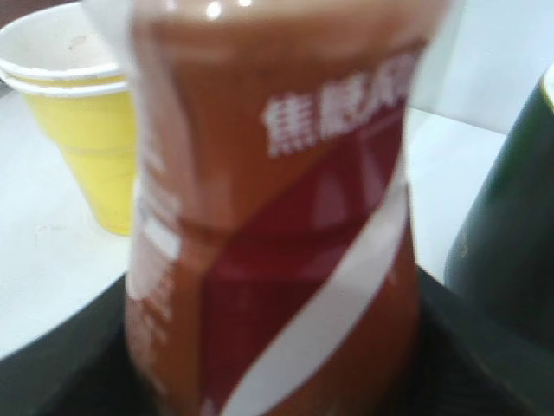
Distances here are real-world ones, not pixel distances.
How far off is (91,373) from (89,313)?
0.058ft

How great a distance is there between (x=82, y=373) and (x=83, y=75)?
0.309 feet

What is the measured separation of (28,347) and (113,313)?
0.051ft

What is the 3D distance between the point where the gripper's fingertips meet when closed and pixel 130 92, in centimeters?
7.7

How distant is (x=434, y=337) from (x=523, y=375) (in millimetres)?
19

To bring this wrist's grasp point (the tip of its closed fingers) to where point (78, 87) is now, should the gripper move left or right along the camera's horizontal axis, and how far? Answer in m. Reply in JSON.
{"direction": "left", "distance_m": 0.061}

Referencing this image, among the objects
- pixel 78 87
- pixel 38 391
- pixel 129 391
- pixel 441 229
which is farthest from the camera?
pixel 441 229

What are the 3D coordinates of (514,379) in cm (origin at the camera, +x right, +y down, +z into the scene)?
(3.4, 2.7, 6.2)

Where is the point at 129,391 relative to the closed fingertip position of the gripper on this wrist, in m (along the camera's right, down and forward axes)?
(-0.029, 0.014, -0.036)

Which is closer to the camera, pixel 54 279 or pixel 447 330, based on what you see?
pixel 447 330

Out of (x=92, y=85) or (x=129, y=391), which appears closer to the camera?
(x=129, y=391)

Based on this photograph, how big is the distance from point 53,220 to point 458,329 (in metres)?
0.253

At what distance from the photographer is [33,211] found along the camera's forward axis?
272 millimetres

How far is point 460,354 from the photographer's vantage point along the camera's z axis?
2.80 inches

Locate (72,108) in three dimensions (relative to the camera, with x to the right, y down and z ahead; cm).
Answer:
(-6.8, -2.7, 14.0)

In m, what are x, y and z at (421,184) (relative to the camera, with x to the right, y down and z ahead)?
(0.085, -0.005, 0.254)

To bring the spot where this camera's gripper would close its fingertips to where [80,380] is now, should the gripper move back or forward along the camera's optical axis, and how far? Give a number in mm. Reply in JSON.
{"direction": "back", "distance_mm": 55}

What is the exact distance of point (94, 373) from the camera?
2.81 inches

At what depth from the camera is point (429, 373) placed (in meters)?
0.084

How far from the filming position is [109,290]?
94 millimetres

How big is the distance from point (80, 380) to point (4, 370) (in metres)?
0.013

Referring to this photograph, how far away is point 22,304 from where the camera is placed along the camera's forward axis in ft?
0.726

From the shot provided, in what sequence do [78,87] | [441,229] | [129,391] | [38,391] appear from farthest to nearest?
[441,229] > [78,87] > [129,391] > [38,391]

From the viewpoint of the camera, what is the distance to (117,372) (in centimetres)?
8.1

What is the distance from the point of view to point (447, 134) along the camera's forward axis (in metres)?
0.288

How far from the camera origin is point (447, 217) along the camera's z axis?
23.3 cm
